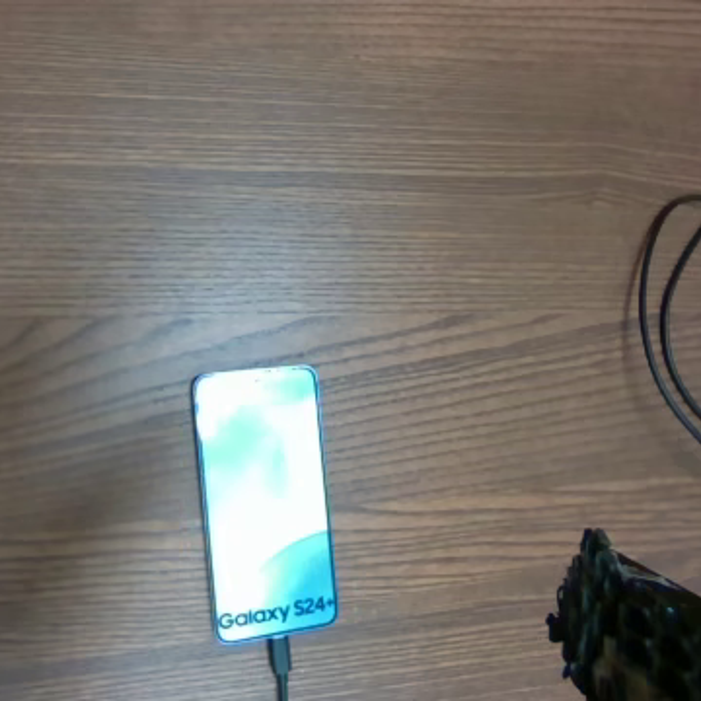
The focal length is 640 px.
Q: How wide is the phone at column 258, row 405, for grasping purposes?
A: About 7.5 cm
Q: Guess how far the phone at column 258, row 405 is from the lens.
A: About 37.8 cm
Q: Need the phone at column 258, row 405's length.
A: About 15.6 cm
